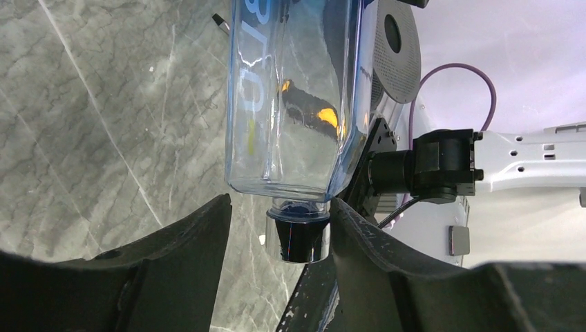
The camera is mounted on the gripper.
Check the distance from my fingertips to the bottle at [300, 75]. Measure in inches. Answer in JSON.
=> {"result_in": 2.5}
